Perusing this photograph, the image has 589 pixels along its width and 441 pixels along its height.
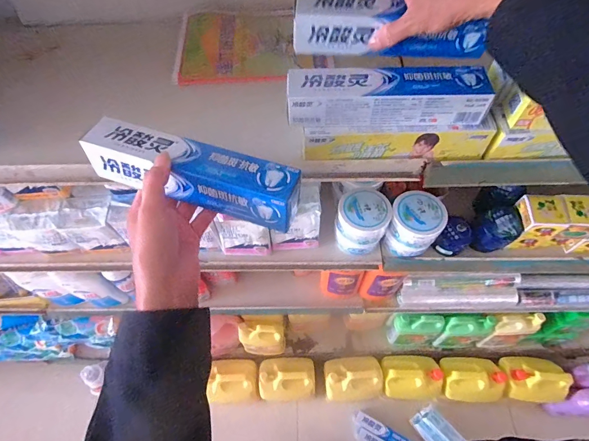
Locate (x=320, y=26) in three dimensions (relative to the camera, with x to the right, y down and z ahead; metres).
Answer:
(0.030, -0.224, 0.402)

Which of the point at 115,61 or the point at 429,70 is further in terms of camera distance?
the point at 115,61

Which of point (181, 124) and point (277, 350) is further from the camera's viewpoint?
point (277, 350)

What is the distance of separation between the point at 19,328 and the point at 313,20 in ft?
4.551

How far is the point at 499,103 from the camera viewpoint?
1.406 ft

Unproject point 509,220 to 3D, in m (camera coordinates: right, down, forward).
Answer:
(0.393, -0.001, 0.636)

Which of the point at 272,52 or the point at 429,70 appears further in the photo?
the point at 272,52

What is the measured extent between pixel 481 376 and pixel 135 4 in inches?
54.62

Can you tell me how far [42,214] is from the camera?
0.641 meters

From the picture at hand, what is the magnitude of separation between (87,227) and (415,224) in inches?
23.50

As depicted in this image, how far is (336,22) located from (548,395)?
1320 mm

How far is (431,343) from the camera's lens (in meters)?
1.226

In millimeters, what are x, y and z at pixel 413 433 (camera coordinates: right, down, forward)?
(426, 765, 1251)

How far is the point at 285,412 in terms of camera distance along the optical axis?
1.341 metres

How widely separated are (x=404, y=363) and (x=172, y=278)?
3.547 feet

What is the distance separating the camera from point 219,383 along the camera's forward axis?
1.155 meters

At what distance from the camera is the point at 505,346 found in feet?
3.885

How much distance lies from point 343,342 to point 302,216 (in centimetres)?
83.4

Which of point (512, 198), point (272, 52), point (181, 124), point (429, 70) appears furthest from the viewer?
point (181, 124)

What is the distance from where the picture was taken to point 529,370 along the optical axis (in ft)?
3.683

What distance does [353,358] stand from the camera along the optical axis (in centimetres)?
120.3

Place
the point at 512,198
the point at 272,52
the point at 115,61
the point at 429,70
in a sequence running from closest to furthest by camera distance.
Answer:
1. the point at 429,70
2. the point at 272,52
3. the point at 512,198
4. the point at 115,61

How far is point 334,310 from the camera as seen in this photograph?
3.176ft
